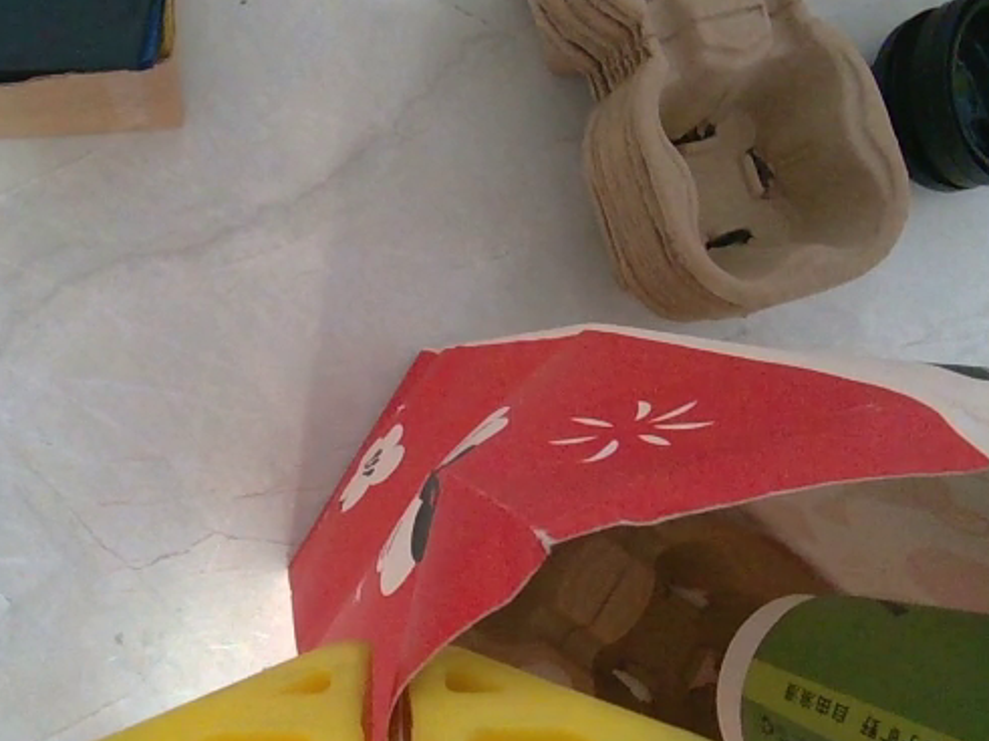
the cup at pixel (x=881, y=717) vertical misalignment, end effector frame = down by 7.6 centimetres
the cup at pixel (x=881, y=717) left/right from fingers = right by 11.5 centimetres
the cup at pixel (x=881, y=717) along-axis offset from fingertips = 6.0 centimetres
